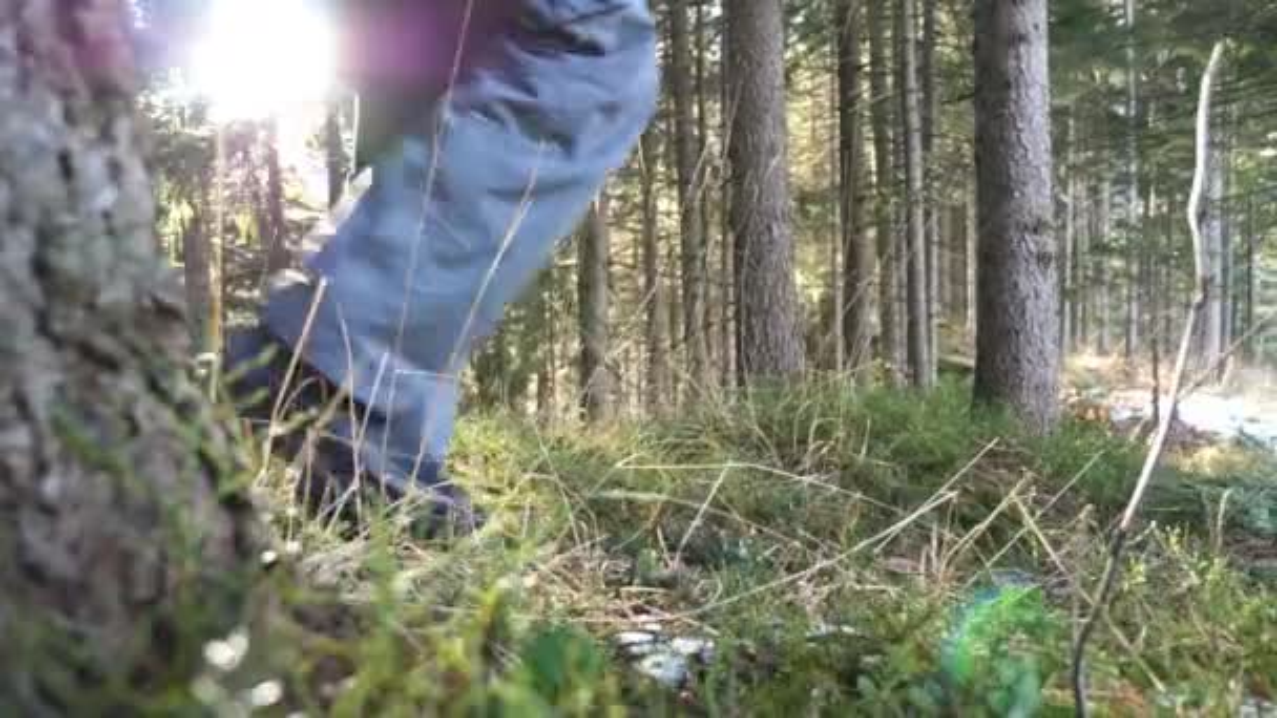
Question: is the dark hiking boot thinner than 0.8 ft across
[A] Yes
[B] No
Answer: A

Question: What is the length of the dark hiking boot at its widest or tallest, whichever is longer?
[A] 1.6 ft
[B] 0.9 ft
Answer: B

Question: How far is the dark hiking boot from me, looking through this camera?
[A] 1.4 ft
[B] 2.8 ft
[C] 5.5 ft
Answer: C

